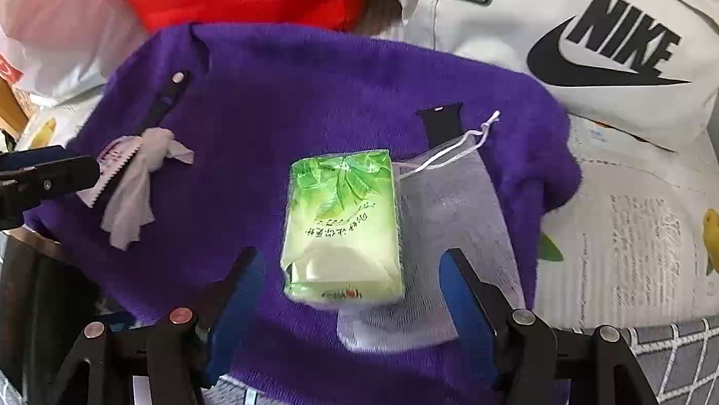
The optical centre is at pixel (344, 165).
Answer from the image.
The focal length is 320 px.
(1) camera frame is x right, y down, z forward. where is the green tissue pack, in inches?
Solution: -0.2, 1.3, 5.6
